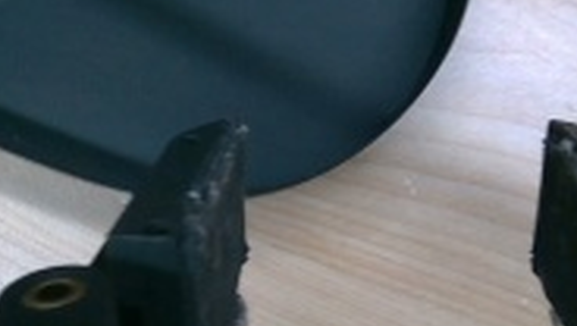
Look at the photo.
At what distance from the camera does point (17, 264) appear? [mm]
203 mm

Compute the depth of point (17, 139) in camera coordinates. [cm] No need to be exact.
20 cm

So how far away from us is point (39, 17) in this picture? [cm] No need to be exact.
21 cm

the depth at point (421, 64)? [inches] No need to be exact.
8 in

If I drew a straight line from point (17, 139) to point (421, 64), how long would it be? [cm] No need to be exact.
12 cm

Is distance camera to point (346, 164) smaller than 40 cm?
yes

